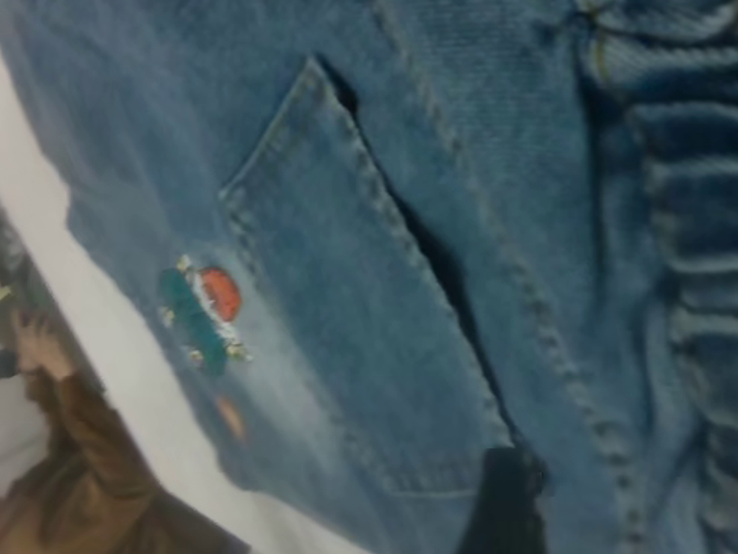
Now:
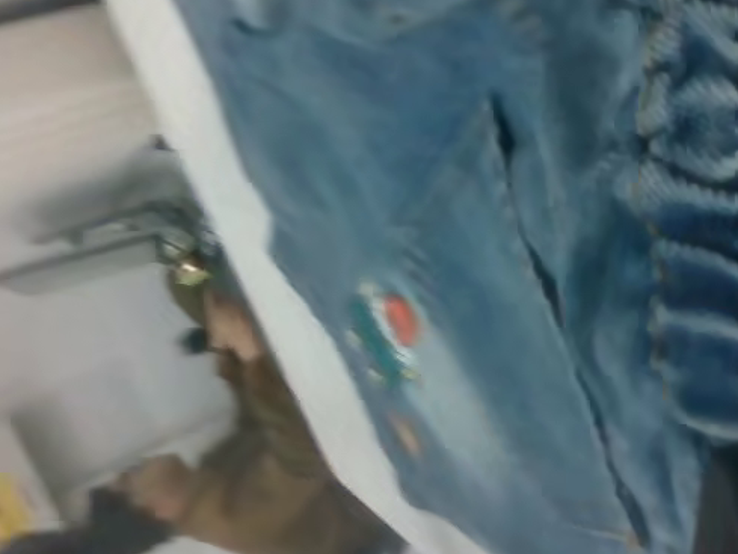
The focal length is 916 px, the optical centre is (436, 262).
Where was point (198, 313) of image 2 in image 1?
[4, 334]
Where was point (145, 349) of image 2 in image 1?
out of view
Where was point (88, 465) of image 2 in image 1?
out of view
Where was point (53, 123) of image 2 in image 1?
out of view
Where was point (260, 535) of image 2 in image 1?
out of view
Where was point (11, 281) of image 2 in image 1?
out of view
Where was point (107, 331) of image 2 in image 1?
out of view
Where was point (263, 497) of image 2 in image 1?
[83, 522]
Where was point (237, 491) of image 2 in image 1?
[54, 518]
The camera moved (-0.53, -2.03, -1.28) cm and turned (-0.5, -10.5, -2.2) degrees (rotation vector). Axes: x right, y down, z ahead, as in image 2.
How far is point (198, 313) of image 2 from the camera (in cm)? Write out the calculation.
Same point in image 1: (4, 334)
Lens distortion: small
With the camera's turn undone = (4, 334) rotated by (0.5, 10.5, 2.2) degrees = (193, 309)
Shift in x = 193 - 198 = -5 px, too small to triangulate
Depth by eye: about 325.9 cm
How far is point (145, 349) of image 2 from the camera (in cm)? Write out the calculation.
Same point in image 1: out of view, so can't triangulate
Depth by eye: about 348.3 cm
